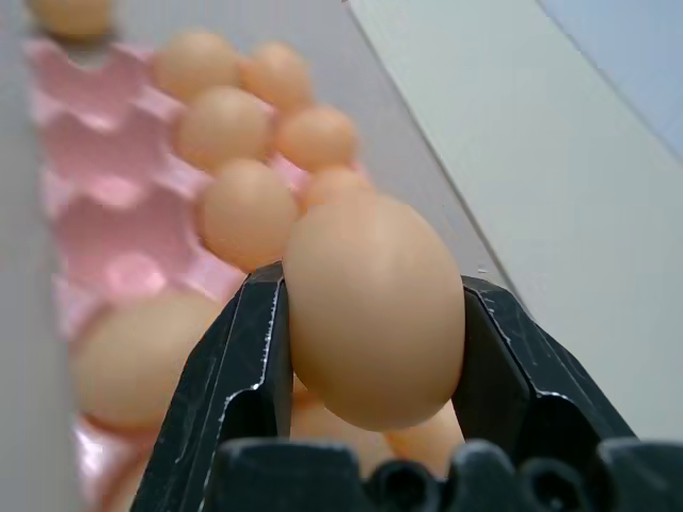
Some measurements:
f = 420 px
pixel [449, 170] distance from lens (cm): 31.1
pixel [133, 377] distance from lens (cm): 11.3
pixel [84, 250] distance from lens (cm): 15.0
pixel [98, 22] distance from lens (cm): 23.7
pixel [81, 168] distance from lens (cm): 18.0
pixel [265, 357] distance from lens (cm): 6.4
